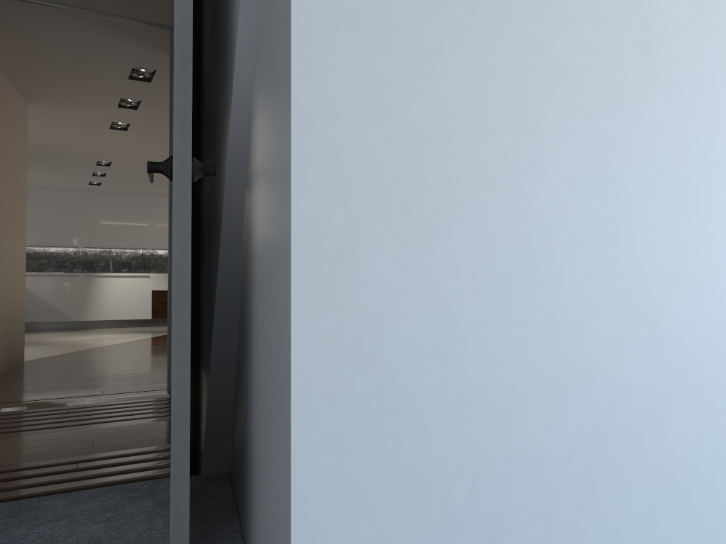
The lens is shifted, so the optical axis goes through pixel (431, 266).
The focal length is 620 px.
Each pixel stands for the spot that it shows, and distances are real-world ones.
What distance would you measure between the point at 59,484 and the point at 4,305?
3.93 m

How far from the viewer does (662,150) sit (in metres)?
1.20

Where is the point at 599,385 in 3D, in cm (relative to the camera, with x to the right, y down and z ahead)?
(30, 22, 112)

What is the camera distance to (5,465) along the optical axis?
242 cm

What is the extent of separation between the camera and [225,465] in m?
2.27

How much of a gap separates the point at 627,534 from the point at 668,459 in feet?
0.52

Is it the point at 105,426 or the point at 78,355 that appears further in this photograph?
the point at 78,355

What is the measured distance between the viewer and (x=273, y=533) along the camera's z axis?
109cm

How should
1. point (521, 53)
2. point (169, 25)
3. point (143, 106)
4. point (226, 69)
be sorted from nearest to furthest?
point (521, 53) < point (226, 69) < point (169, 25) < point (143, 106)

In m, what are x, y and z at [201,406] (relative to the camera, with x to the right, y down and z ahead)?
(-0.83, 0.51, 2.24)

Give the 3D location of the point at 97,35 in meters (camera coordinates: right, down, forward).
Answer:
(-2.39, -1.65, 4.46)

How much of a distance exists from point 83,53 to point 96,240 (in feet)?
25.2

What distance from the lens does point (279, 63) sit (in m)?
1.05

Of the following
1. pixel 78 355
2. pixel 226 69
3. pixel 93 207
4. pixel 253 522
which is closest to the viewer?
pixel 253 522

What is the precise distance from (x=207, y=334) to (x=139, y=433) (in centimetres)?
122

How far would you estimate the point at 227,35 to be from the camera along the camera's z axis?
1635 millimetres

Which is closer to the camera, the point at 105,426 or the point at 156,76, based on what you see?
the point at 105,426

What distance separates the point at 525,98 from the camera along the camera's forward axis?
1.09 metres

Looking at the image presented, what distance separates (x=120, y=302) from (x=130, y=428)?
9326mm

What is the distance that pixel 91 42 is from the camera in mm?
4572

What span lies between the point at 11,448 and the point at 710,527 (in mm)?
2774

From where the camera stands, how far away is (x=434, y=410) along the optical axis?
1.00 meters

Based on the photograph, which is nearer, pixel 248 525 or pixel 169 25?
pixel 248 525
